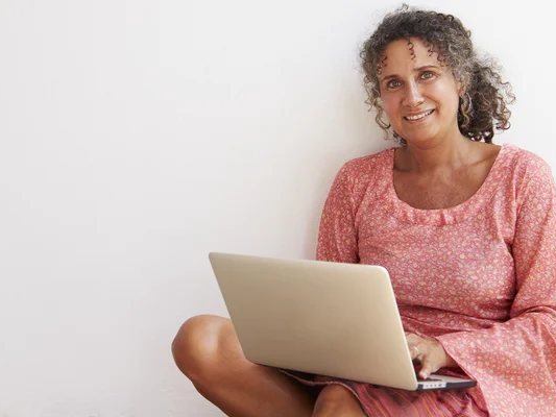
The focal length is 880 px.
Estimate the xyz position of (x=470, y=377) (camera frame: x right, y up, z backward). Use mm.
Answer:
(356, -313, -1623)

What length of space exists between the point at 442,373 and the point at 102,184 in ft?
3.08

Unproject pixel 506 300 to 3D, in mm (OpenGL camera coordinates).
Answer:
(459, -186, -1770)

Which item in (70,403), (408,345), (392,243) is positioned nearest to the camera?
(408,345)

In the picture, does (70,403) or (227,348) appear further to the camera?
(70,403)

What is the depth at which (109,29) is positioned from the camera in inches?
81.0

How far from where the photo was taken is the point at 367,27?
2.02 metres

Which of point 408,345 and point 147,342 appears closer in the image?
point 408,345

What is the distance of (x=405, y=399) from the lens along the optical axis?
1567 millimetres

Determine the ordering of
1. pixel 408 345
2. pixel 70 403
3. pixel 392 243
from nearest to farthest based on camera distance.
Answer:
pixel 408 345 → pixel 392 243 → pixel 70 403

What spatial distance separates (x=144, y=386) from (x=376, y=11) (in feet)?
3.51

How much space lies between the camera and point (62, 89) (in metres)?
2.08

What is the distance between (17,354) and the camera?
2191 mm

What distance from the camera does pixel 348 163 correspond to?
2019 mm

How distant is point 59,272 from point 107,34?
0.59 m

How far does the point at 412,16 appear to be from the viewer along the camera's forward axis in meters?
1.85

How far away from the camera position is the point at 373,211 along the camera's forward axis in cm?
192

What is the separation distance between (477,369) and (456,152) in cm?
49

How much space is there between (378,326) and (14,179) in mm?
1087

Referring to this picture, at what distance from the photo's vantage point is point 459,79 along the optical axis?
6.11 ft

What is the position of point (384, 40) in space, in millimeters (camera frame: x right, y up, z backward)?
(225, 356, -1858)

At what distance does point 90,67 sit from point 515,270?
3.52ft

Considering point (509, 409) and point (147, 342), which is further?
point (147, 342)
